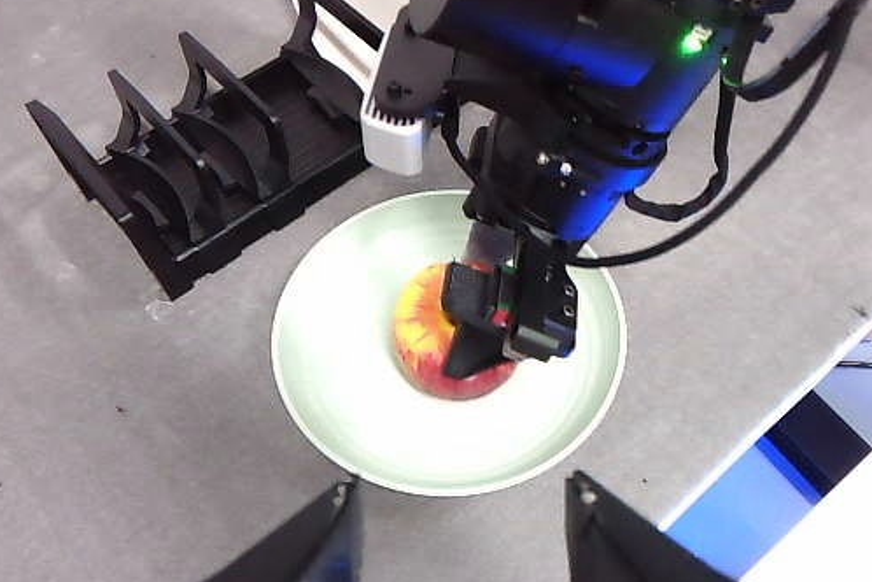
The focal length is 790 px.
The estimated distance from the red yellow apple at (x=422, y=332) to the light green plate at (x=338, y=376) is 6.6cm.
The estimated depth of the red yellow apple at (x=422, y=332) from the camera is 42.7cm.
